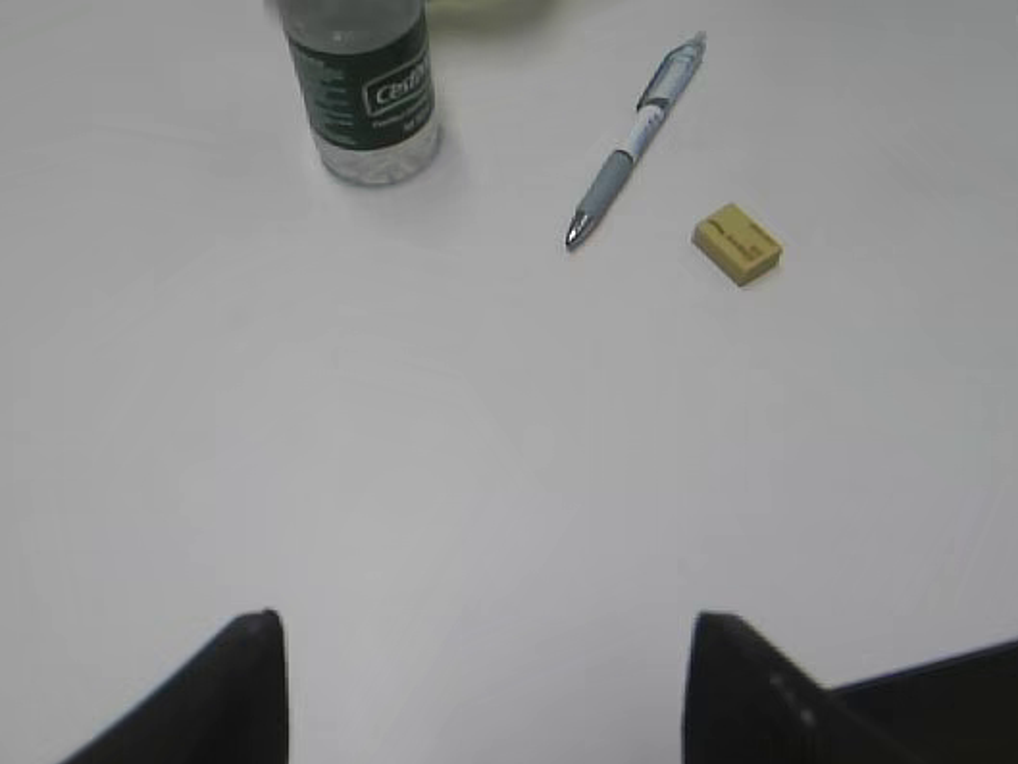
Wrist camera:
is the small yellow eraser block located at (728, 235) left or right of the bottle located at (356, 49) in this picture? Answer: right
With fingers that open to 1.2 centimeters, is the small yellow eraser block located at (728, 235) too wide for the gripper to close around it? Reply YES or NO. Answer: YES
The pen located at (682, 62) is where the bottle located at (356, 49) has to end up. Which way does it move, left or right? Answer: right
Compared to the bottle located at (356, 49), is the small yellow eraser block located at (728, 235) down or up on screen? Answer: down
